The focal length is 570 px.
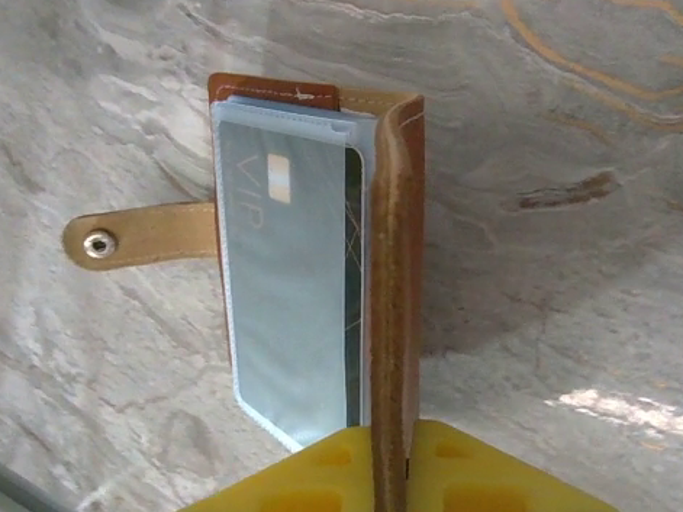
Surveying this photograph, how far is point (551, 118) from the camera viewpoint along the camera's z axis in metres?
0.132

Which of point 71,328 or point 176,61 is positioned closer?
point 176,61

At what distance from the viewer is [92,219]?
190mm

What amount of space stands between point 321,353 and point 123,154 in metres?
0.130

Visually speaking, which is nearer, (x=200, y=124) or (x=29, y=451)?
(x=200, y=124)

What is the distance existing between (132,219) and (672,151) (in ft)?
0.524

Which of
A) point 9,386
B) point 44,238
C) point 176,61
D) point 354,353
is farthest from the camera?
point 9,386

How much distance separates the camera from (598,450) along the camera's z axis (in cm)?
14.3

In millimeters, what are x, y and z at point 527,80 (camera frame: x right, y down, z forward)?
(45, -43, 134)

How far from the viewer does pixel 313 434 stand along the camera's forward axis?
0.151m

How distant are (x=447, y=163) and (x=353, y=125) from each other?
0.149 ft

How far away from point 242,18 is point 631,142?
0.120 meters

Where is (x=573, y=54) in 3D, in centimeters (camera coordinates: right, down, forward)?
(5.4, -4.7, 12.7)

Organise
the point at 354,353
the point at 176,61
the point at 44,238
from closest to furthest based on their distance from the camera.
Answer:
the point at 354,353 < the point at 176,61 < the point at 44,238

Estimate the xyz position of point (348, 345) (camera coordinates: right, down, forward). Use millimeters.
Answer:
(2, 20, 130)

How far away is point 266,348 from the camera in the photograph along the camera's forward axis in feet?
0.515

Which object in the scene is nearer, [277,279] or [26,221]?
[277,279]

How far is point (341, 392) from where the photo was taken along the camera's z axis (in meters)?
0.136

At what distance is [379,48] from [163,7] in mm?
86

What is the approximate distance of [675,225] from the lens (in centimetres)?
12.2

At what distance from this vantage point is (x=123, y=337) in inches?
9.72

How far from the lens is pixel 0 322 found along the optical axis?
301mm

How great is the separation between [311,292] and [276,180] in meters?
0.028
